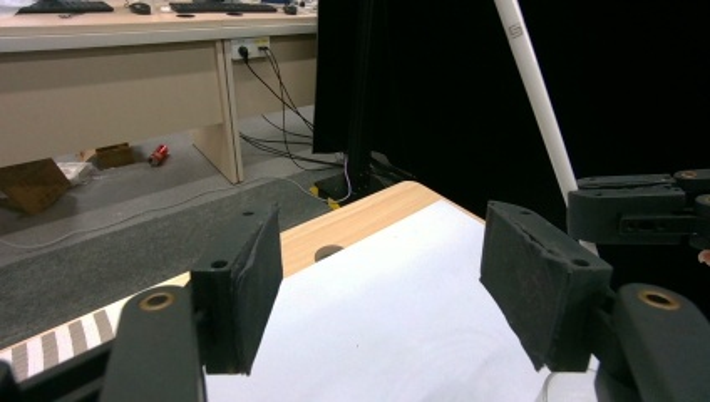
Operator: Depth reading at the surface at (555,250), in cm? Leave out the unit.
Robot: 6.2
Operator: Give the depth of the surface at (427,144) relative to the camera. I need it in cm. Leave out the unit.
Robot: 146.9
Operator: What's the length of the vector from the surface at (322,329) to the surface at (190,228), in cm? Leave out the unit.
Robot: 132.4
